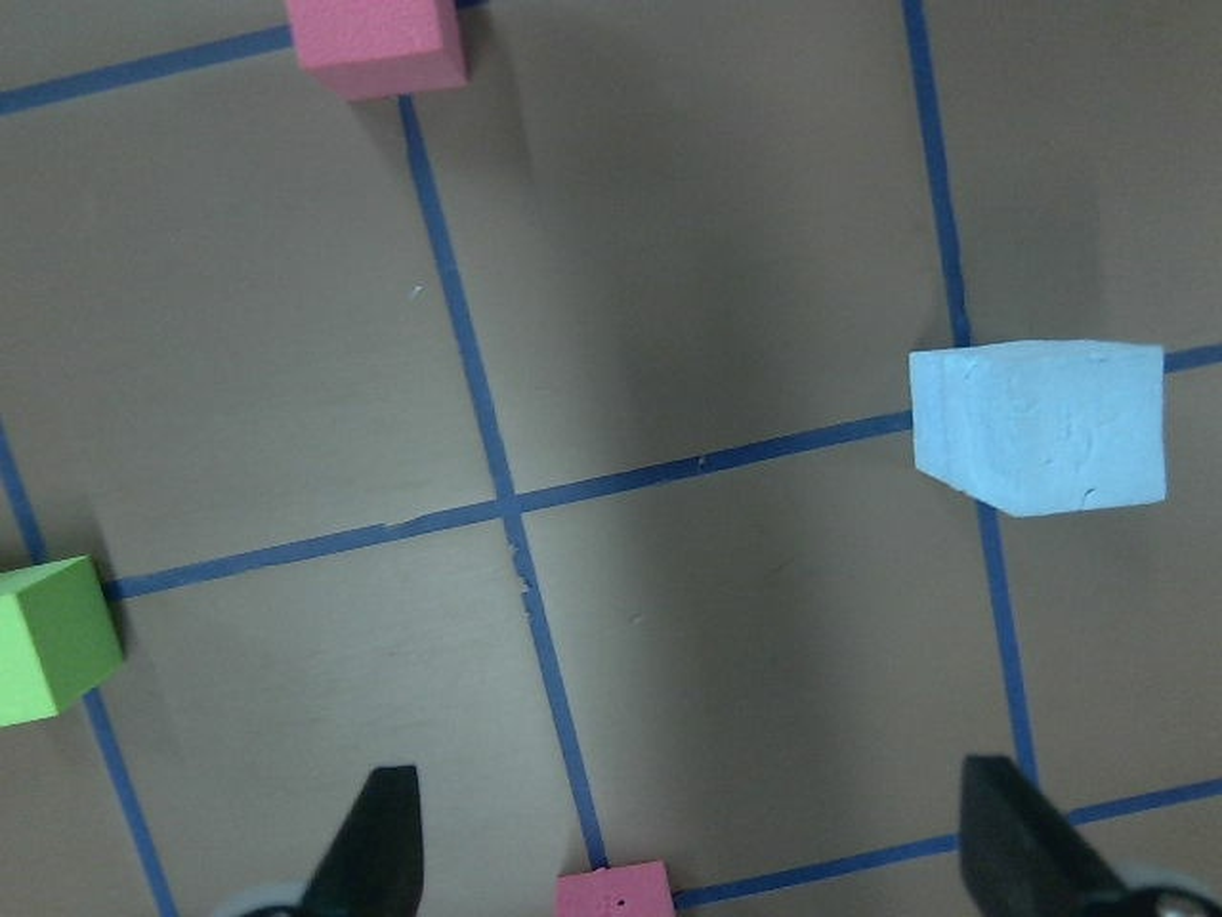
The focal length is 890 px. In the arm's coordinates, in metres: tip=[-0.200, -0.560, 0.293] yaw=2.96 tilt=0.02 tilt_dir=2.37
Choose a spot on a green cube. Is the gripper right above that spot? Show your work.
Green cube: pixel (62, 650)
Spot straight below the gripper: (636, 503)
Gap right in the picture ≈ -0.276 m
Gap up in the picture ≈ -0.058 m
Picture right, in the arm's axes = (cos(yaw), sin(yaw)) = (cos(2.96), sin(2.96)) = (-0.984, 0.181)
Picture up, in the arm's axes = (-sin(yaw), cos(yaw)) = (-0.181, -0.984)
Move = gap right × picture right + gap up × picture up = -0.276 × (-0.984, 0.181) + (-0.058) × (-0.181, -0.984) = (0.282, 0.007) m
New position = tip + move = (-0.200, -0.560) + (0.282, 0.007) = (0.082, -0.553) m
Distance to move = √(0.282² + 0.007²) = 0.282 m
Lined up (within 0.02 m)? 0.282 ≥ 0.02, so no
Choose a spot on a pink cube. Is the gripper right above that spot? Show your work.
Pink cube: pixel (625, 889)
Spot straight below the gripper: (636, 503)
Gap right in the picture ≈ -0.010 m
Gap up in the picture ≈ -0.205 m
Picture right, in the arm's axes = (cos(yaw), sin(yaw)) = (cos(2.96), sin(2.96)) = (-0.984, 0.181)
Picture up, in the arm's axes = (-sin(yaw), cos(yaw)) = (-0.181, -0.984)
Move = gap right × picture right + gap up × picture up = -0.010 × (-0.984, 0.181) + (-0.205) × (-0.181, -0.984) = (0.047, 0.200) m
New position = tip + move = (-0.200, -0.560) + (0.047, 0.200) = (-0.153, -0.360) m
Distance to move = √(0.047² + 0.200²) = 0.205 m
Lined up (within 0.02 m)? 0.205 ≥ 0.02, so no
